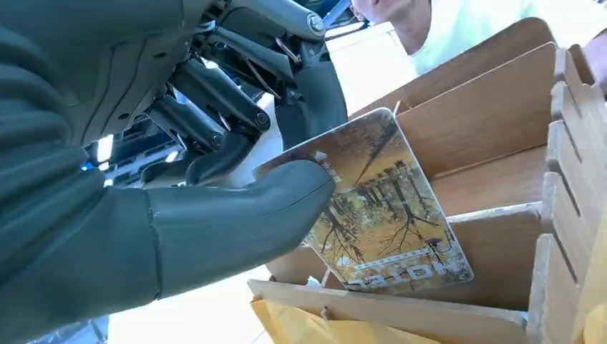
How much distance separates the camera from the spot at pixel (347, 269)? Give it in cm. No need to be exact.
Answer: Around 13 centimetres.
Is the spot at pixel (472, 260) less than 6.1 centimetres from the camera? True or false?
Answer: False
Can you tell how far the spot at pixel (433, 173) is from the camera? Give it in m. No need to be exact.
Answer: Maybe 0.21 metres.
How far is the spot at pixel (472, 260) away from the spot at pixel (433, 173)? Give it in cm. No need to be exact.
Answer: Roughly 11 centimetres.
